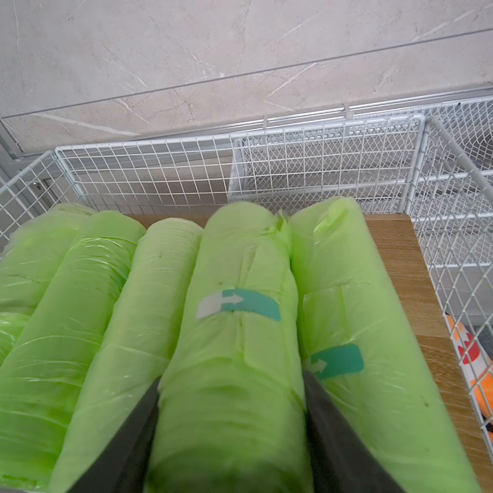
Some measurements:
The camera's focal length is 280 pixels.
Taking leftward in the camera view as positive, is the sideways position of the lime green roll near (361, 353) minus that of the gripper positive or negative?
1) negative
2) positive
1
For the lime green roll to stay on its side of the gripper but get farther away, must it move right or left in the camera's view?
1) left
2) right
2
